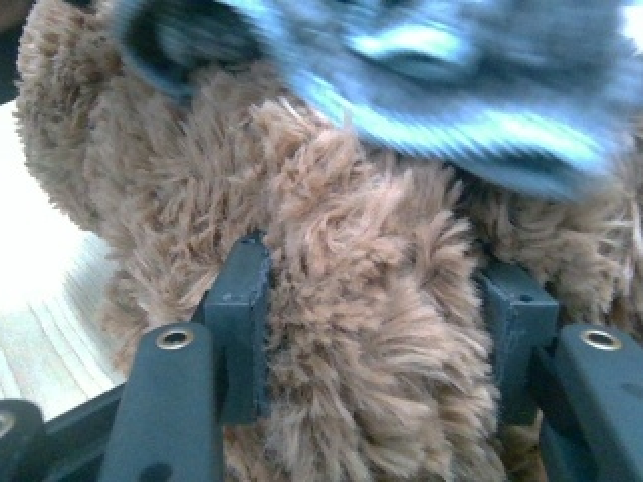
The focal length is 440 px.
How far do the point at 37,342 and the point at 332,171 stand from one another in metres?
0.180

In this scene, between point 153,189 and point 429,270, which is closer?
point 429,270

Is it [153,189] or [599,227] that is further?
[153,189]

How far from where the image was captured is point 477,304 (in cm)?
8.1

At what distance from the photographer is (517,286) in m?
0.081

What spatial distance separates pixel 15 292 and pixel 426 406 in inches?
8.98

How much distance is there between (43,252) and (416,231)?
239 millimetres

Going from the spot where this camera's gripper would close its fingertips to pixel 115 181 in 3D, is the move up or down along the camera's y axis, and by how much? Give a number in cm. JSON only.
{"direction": "up", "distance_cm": 2.4}

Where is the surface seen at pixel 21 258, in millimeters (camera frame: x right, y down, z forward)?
(-168, 10, 244)

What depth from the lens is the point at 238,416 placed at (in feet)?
0.250

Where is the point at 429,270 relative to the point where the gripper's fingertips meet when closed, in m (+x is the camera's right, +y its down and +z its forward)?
(0.011, -0.001, -0.031)

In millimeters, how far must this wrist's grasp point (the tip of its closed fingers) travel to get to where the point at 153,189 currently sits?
57

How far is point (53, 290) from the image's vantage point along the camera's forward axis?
21.9 centimetres

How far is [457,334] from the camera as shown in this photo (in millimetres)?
79

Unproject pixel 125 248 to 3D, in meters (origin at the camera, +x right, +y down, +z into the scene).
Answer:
(-0.054, 0.002, 0.120)

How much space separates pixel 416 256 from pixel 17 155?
38.4cm

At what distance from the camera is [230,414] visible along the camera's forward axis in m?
0.076

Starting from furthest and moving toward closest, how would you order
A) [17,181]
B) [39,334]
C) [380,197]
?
[17,181], [39,334], [380,197]

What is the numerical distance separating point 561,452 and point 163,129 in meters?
0.111

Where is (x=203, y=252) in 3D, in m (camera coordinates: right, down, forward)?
(-0.027, 0.002, 0.099)

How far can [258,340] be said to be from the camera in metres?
0.077

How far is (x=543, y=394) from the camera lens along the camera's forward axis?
73 mm

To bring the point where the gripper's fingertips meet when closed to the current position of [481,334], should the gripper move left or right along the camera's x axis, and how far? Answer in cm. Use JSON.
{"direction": "right", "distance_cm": 2.0}

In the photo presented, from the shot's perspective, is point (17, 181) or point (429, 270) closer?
point (429, 270)

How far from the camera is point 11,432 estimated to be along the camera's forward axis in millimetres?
55

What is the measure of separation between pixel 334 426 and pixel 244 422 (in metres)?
0.016

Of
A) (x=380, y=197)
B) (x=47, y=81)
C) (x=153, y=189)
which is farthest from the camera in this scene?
(x=47, y=81)
